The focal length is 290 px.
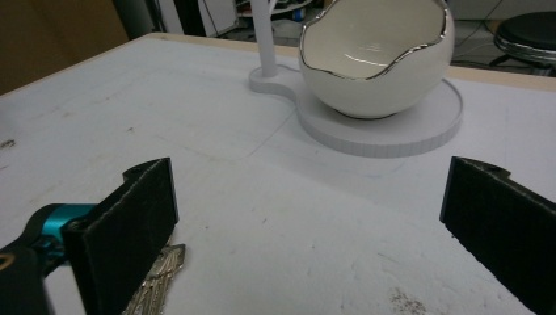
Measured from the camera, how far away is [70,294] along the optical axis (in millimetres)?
190

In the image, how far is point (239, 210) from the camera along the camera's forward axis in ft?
0.751

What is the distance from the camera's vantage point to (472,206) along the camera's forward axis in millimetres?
81

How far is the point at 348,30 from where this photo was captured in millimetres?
301

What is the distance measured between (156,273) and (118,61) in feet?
1.578

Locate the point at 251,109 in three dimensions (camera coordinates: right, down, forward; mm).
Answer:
(-32, -57, 343)

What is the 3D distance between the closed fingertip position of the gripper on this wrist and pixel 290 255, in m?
0.102

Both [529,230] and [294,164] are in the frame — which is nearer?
[529,230]

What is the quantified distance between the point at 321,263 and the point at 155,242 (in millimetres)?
134

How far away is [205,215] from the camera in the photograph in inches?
9.01

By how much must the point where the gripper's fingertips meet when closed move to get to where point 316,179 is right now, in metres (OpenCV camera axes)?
(0.025, 0.012, 0.133)

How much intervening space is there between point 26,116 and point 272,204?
406 mm

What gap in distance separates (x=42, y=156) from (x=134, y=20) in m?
1.904

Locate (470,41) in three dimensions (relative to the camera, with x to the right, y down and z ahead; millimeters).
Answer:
(1282, -771, 1883)

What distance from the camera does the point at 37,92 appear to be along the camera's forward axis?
1.524 feet

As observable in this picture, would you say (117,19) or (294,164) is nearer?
(294,164)

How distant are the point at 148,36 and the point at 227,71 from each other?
40.3 centimetres

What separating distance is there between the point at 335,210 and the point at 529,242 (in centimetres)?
15.6

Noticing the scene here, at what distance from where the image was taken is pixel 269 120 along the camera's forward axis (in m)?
0.321

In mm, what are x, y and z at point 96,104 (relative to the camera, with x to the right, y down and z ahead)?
(-260, -76, 407)

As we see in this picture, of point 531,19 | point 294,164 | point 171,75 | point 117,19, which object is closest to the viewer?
point 294,164

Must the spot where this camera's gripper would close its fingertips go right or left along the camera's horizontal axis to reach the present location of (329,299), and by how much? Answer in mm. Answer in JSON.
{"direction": "right", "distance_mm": 22}

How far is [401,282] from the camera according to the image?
0.172 meters

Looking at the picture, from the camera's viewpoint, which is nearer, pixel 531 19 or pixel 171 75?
pixel 171 75

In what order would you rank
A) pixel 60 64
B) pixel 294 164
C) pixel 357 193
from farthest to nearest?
pixel 60 64 → pixel 294 164 → pixel 357 193

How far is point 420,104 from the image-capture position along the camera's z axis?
0.290m

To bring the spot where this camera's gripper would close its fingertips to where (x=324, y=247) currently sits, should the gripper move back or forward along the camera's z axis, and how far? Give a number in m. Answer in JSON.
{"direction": "forward", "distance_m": 0.084}
